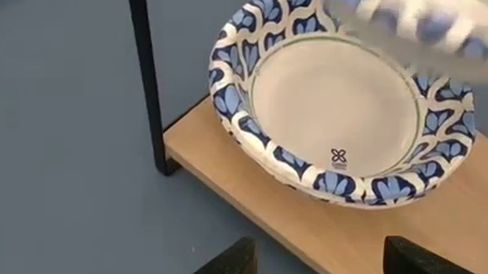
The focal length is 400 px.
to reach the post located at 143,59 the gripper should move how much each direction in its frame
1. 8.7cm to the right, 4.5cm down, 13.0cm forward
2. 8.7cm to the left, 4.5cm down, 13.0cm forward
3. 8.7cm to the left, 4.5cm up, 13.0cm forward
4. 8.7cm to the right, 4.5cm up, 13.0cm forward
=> 3
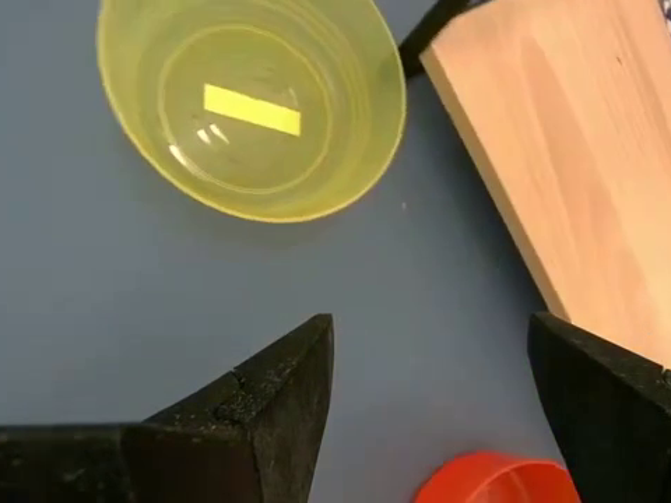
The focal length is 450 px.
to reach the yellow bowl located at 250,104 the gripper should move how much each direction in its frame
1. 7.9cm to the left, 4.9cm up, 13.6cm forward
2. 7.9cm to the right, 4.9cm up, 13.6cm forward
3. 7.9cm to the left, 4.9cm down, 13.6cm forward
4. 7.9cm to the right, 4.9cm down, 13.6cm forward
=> 1
